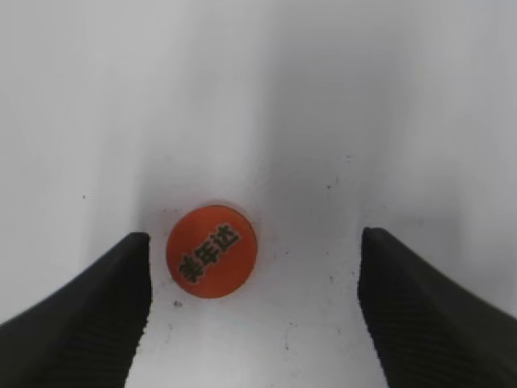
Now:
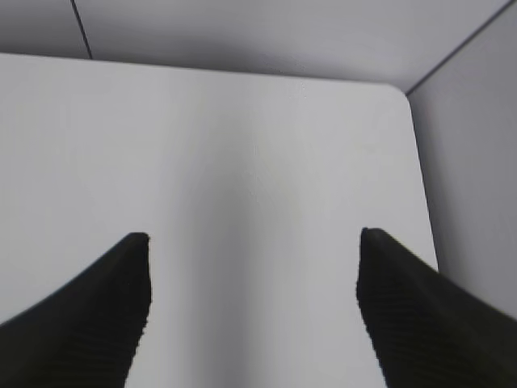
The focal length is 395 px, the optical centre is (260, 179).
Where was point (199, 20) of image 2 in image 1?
out of view
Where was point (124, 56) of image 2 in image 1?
out of view
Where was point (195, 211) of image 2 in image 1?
out of view
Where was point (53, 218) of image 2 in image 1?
out of view
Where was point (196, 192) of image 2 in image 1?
out of view
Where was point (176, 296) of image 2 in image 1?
[419, 88]
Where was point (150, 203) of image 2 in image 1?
out of view
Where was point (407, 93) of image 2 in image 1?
out of view
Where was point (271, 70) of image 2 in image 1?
out of view
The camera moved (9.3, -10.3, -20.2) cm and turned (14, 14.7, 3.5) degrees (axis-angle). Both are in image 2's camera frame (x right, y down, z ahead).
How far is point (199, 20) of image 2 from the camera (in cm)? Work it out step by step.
Same point in image 1: out of view, so can't triangulate
Depth ~ 40.9 cm
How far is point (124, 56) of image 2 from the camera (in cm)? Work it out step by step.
Same point in image 1: out of view, so can't triangulate
Depth ~ 46.5 cm
